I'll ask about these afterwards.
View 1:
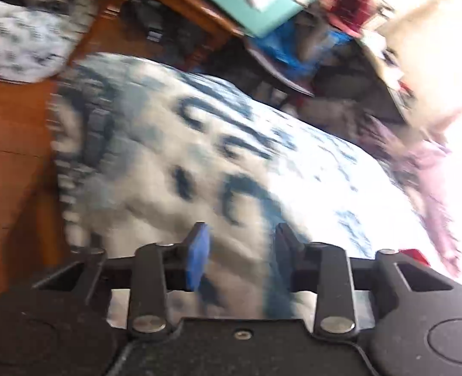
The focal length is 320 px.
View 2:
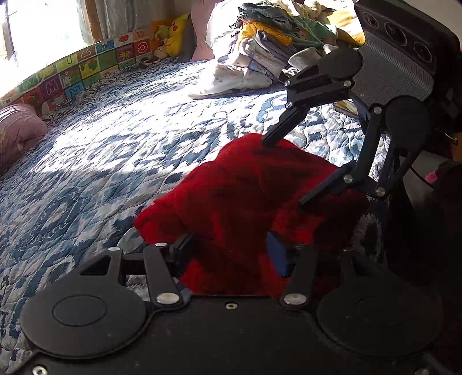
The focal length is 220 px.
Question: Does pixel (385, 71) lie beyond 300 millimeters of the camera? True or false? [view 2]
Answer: False

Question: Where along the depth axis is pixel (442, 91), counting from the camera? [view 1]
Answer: Looking through the camera, pixel (442, 91) is about 1671 millimeters away.

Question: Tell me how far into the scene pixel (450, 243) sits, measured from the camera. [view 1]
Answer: In camera coordinates, pixel (450, 243) has a depth of 1175 millimeters.

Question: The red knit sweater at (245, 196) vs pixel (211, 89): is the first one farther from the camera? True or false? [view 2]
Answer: False

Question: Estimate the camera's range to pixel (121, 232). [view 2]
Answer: From where the picture was taken, pixel (121, 232) is about 251 millimeters away.

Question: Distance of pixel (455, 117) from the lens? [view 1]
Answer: Relative to the camera, pixel (455, 117) sits at a depth of 1633 millimeters.

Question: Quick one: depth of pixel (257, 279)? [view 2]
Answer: From the look of it, pixel (257, 279) is 127 millimeters from the camera.

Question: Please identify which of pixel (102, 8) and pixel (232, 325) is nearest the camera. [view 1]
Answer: In the comparison between pixel (102, 8) and pixel (232, 325), the closer to the camera is pixel (232, 325).

